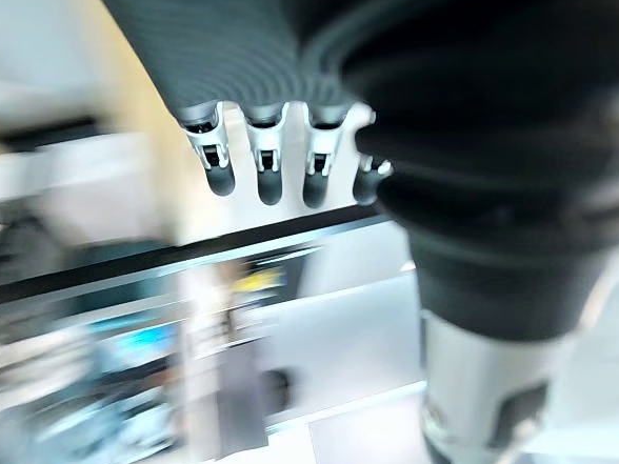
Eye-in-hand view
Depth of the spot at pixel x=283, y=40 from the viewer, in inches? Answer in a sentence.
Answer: The spot at pixel x=283, y=40 appears at a camera distance of 2.4 inches.
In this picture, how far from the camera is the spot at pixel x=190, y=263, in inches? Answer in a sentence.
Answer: The estimated depth of the spot at pixel x=190, y=263 from the camera is 15.1 inches.
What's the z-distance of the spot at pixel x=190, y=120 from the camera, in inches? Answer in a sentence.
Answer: The camera's distance to the spot at pixel x=190, y=120 comes out to 4.0 inches.
